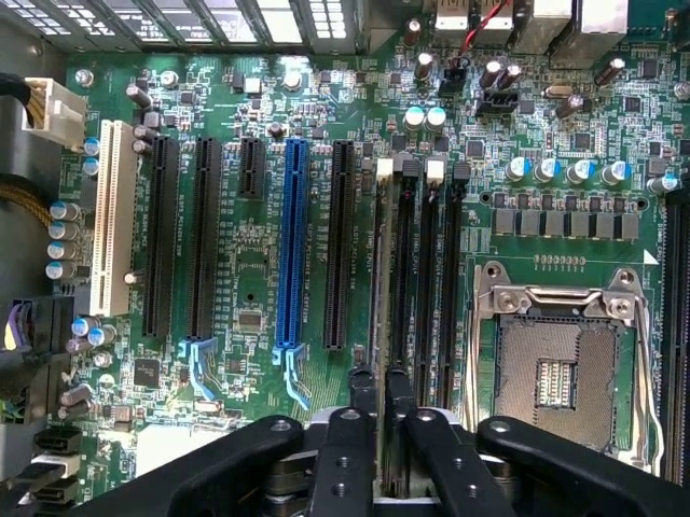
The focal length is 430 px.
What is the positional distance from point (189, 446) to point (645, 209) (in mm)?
224

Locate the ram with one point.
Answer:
(384,323)

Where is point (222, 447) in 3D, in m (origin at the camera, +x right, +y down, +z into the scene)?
(-0.027, 0.041, 0.093)

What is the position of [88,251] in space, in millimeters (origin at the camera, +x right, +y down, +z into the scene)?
(-120, -6, 198)

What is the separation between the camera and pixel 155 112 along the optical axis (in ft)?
0.641

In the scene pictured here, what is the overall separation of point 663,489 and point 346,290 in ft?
0.406

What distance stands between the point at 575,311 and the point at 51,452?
24.5cm

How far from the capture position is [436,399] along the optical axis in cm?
18.2

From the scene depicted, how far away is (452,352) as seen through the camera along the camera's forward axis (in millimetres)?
182

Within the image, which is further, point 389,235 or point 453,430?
point 389,235

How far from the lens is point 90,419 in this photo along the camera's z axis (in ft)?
0.644

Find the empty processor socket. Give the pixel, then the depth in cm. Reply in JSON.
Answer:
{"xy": [560, 372], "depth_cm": 18.0}

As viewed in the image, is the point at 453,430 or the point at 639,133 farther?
the point at 639,133

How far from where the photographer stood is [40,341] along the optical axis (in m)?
0.179

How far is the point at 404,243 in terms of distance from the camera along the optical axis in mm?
185

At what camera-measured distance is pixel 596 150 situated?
0.600 feet

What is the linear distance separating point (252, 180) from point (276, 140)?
0.080 ft

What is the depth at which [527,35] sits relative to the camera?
0.171 meters

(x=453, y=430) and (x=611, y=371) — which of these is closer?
(x=453, y=430)
